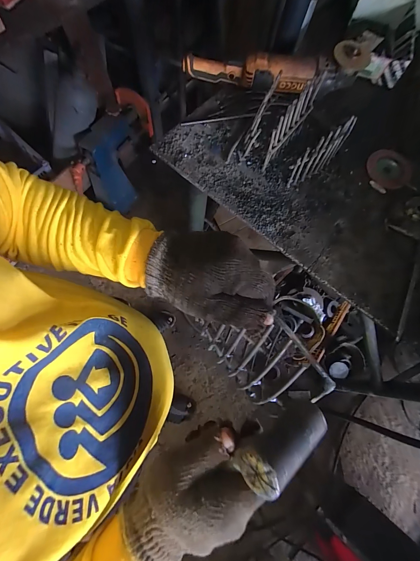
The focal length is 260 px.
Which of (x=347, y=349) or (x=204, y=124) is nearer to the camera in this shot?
(x=204, y=124)

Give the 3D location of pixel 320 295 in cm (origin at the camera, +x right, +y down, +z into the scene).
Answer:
(51.7, 6.8, 121.6)

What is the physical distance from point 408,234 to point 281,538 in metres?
1.24

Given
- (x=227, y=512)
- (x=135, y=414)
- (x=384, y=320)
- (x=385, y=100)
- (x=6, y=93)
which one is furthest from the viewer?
(x=6, y=93)

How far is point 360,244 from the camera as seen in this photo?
495 millimetres

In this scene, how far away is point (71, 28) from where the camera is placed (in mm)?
863

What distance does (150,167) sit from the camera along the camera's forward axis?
63.57 inches

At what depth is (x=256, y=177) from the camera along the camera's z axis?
0.52 metres

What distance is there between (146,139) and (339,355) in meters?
1.34

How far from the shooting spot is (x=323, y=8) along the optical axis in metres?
0.71

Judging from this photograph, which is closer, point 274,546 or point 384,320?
point 384,320

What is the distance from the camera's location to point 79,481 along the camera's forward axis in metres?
0.21

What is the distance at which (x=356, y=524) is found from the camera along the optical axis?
1.03 m

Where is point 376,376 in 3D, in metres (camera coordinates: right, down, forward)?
(0.473, 0.271, 0.744)

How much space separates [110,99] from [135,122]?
0.14 meters

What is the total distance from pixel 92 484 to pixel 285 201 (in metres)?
0.50

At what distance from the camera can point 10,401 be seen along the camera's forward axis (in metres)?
0.18

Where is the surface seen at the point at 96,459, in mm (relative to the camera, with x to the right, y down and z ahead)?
(-98, 155, 227)

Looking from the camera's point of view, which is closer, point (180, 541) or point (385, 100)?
point (180, 541)

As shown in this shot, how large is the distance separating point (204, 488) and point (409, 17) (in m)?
1.04

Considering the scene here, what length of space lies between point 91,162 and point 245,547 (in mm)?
1704

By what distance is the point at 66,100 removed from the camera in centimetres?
105.2

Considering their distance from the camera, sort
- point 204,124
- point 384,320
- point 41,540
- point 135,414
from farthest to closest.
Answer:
point 204,124, point 384,320, point 135,414, point 41,540
